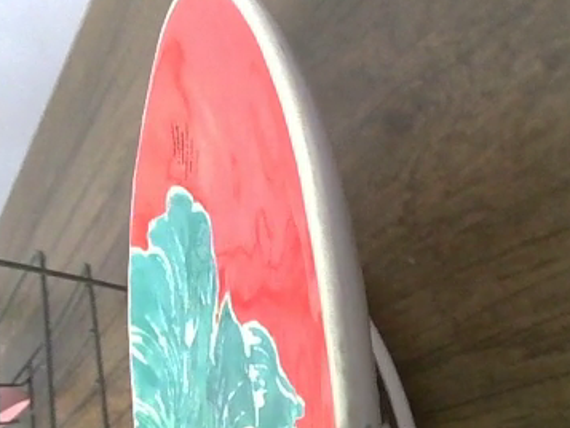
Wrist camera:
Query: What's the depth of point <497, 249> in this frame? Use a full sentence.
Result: The distance from the camera to point <497, 249> is 0.164 metres.
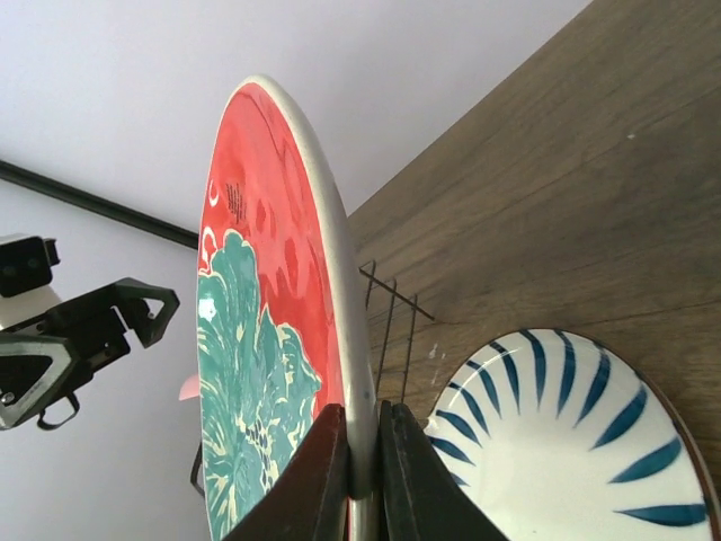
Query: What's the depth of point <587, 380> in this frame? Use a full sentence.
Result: The distance from the camera to point <587, 380> is 0.240 metres.
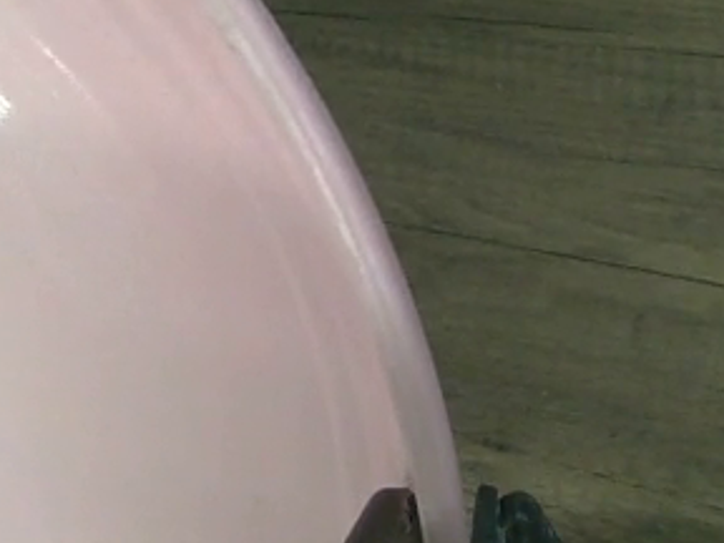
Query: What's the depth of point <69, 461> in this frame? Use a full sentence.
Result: The distance from the camera to point <69, 461> is 0.132 metres.
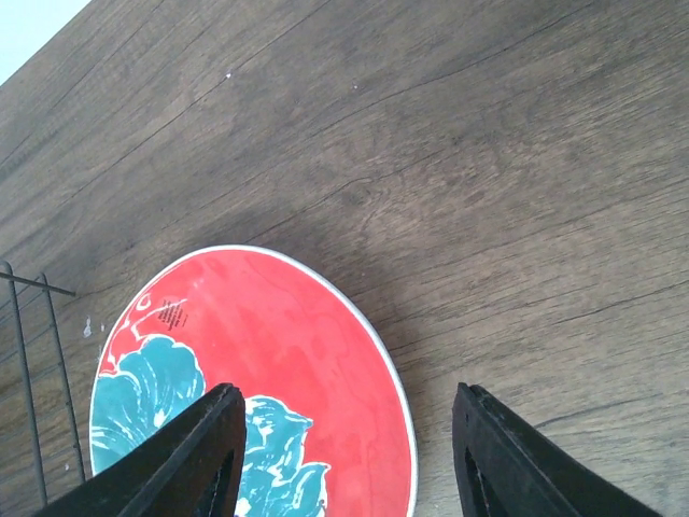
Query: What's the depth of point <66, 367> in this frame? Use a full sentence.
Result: The distance from the camera to point <66, 367> is 0.339 metres.
